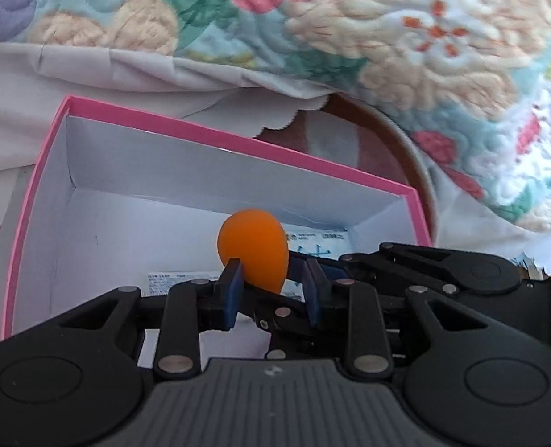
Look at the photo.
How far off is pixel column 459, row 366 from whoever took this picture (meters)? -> 0.057 m
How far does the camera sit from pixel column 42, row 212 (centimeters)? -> 15.6 cm
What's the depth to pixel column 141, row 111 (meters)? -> 0.175 m
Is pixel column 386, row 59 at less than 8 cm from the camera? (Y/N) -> N
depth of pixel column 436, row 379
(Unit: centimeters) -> 5.5 cm
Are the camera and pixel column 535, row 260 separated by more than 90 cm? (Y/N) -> N
